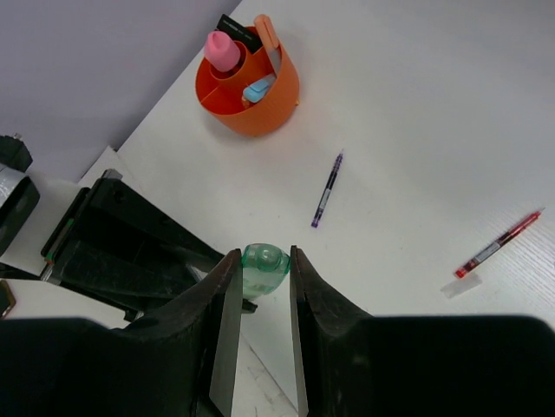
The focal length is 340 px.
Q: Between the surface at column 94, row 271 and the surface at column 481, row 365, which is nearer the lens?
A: The surface at column 481, row 365.
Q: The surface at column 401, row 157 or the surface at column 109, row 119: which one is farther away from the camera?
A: The surface at column 109, row 119.
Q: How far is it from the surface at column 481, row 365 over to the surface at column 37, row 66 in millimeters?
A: 708mm.
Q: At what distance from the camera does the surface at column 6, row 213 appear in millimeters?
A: 166mm.
